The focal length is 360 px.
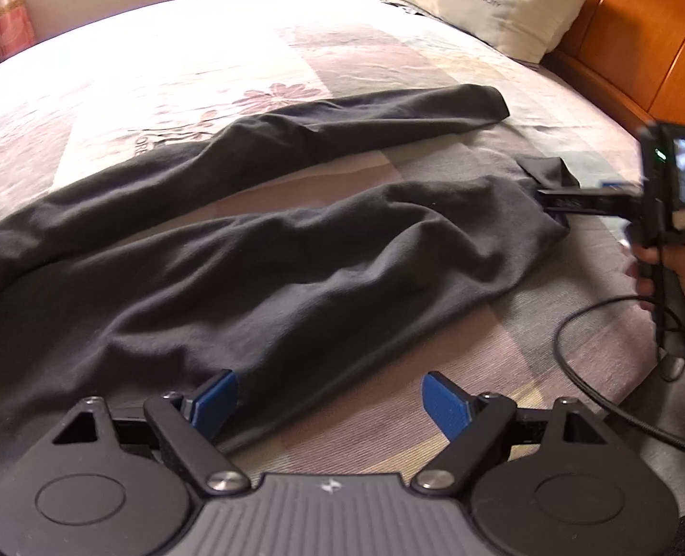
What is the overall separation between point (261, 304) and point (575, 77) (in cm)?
98.4

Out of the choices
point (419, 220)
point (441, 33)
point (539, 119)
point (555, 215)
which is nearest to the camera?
point (419, 220)

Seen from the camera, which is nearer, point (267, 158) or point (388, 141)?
point (267, 158)

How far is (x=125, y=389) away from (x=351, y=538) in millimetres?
192

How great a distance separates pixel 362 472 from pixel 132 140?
1.280 feet

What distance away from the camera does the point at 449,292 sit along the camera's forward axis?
0.25 meters

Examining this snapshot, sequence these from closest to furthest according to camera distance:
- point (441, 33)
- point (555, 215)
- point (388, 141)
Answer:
1. point (555, 215)
2. point (388, 141)
3. point (441, 33)

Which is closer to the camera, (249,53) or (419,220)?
(419,220)

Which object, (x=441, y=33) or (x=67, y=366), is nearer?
(x=67, y=366)

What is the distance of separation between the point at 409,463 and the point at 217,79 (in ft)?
1.69

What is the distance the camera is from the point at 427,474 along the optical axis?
2.52 inches

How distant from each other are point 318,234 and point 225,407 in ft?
0.48

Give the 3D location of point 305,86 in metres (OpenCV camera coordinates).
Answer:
(-0.048, -0.260, 0.431)

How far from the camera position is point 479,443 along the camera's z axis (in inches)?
2.92

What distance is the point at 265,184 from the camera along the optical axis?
0.30 m

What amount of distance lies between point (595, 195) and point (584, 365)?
0.471ft

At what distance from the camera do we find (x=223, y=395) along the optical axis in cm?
12.1

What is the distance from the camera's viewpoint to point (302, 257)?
24.1cm

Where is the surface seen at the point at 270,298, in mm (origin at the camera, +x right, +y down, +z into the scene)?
(-45, 13, 221)

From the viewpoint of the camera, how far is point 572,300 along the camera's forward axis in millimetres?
267

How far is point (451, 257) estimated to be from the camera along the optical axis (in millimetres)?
261

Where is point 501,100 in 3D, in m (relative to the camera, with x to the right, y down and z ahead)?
(0.227, -0.254, 0.426)

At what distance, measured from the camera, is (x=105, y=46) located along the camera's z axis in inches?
22.52
